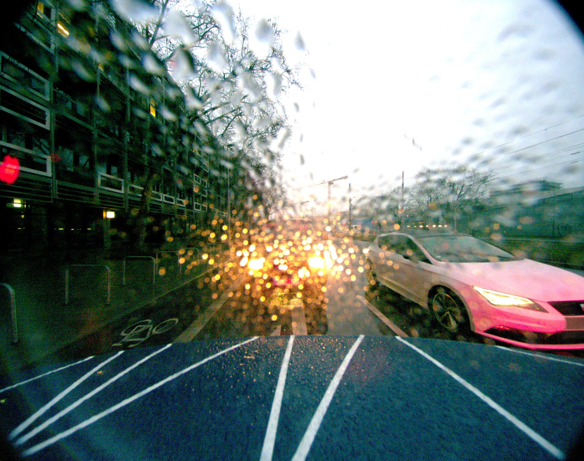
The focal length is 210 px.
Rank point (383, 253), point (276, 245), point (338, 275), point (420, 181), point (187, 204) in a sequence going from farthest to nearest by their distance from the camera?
point (420, 181)
point (187, 204)
point (338, 275)
point (276, 245)
point (383, 253)

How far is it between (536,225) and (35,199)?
5977 cm

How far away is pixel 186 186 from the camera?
93.8 ft

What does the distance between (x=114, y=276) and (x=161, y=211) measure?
50.6 feet

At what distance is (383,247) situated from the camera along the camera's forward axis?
16.8 feet

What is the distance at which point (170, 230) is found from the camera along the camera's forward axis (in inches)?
972

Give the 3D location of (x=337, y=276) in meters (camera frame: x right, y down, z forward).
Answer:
(1.54, 1.52, 7.13)

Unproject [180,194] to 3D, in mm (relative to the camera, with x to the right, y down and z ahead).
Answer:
(-14904, -5051, 27190)

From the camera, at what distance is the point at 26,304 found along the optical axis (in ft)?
15.4

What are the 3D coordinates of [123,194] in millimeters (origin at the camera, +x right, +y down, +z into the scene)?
(-13186, -2988, 15914)

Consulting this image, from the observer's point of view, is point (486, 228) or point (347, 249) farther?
point (486, 228)

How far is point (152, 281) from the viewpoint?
23.0 ft

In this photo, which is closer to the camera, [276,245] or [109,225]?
[276,245]

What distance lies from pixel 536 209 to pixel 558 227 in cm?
434

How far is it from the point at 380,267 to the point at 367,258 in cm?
91

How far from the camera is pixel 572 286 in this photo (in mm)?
2636

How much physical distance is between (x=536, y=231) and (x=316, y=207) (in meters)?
47.7

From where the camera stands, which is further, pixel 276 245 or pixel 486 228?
pixel 486 228

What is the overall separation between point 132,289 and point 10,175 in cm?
986

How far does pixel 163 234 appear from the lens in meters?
23.3

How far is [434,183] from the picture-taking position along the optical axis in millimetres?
55194

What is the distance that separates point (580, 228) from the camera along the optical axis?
29102 mm

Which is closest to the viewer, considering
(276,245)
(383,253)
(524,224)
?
(383,253)
